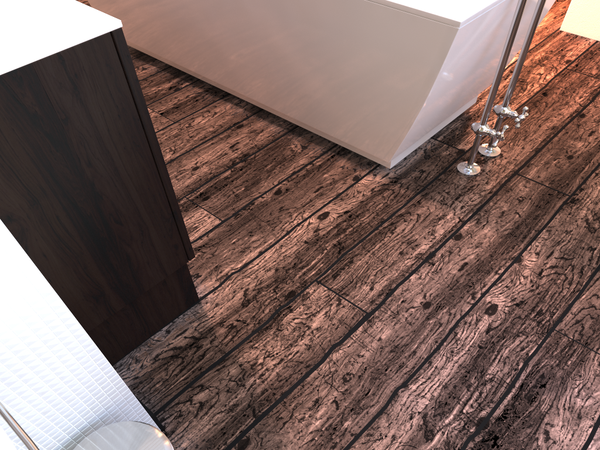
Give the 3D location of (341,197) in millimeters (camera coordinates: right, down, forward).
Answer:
(153, -177, 1892)

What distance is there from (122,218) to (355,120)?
982 millimetres

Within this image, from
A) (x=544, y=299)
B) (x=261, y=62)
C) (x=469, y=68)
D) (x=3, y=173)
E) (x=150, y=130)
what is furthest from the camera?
(x=261, y=62)

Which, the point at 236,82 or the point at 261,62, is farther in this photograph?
the point at 236,82

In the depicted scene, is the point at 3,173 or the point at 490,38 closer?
the point at 3,173

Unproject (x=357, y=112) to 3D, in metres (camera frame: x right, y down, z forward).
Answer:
(0.20, -0.46, 1.79)

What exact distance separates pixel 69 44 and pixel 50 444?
29.0 inches

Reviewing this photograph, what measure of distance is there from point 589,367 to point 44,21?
1508mm

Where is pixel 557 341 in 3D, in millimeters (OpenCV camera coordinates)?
(725, 271, 1462)

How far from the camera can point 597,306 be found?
60.6 inches

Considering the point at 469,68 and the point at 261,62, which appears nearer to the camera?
the point at 469,68

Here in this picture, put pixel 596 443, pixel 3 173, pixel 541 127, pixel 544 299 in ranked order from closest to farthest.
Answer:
pixel 3 173, pixel 596 443, pixel 544 299, pixel 541 127

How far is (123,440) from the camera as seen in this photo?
3.32ft

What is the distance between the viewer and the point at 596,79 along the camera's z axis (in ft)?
7.92

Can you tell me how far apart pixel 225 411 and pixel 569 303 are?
1048 mm

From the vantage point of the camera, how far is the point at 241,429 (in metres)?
1.33

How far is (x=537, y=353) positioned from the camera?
56.7 inches

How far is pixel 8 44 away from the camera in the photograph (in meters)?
0.84

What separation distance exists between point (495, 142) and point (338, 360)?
3.14 ft

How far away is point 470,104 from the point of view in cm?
223

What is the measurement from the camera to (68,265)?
1097mm

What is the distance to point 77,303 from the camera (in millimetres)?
1180

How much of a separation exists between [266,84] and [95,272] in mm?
1165
